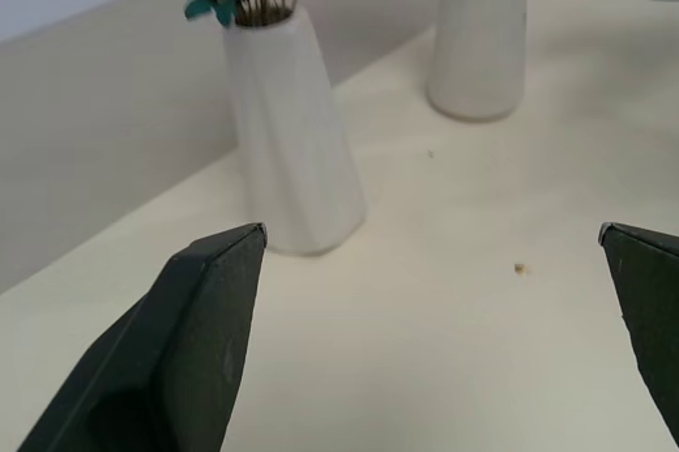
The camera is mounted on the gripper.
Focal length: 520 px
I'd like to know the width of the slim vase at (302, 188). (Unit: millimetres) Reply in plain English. The span of the slim vase at (302, 188) from edge to edge is 60mm.
